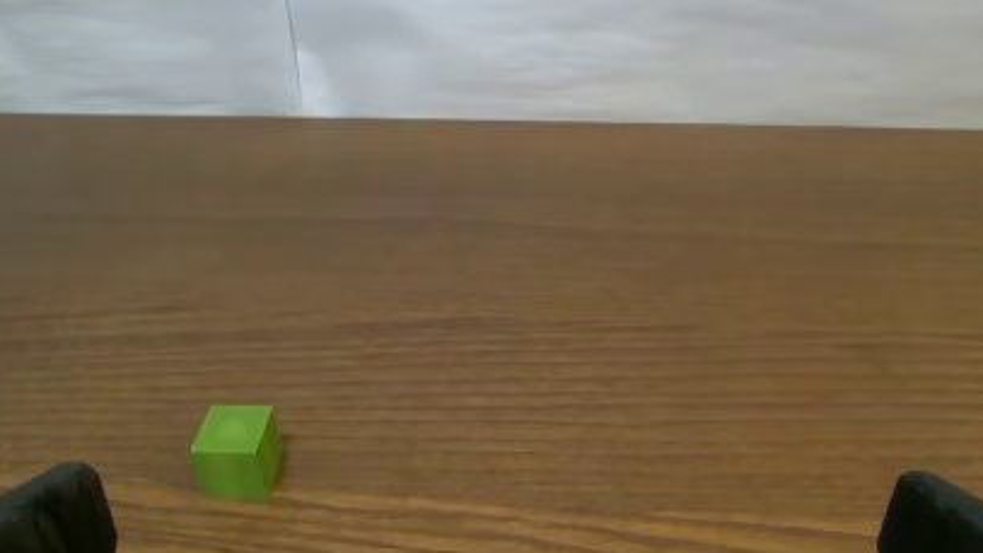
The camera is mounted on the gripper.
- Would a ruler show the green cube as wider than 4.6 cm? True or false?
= false
